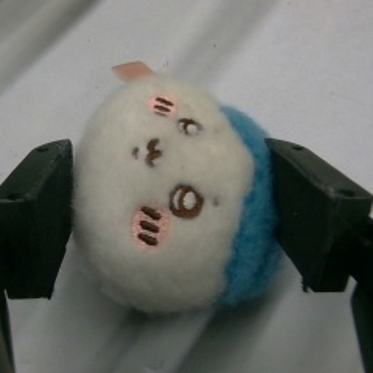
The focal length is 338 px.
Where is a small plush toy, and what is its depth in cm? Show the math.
Position in the image: (173, 195)
Endpoints: (74, 196), (271, 172)
Apparent span = √((271 − 74)² + (196 − 172)²) = 198 px
True span ≈ 5.3 cm
Distance from the camera = focal length × true span ÷ apparent span = 338 × 5.3 ÷ 198 = 9.0 cm
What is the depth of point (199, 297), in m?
0.09
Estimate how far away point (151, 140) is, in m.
0.09
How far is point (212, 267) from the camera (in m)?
0.08
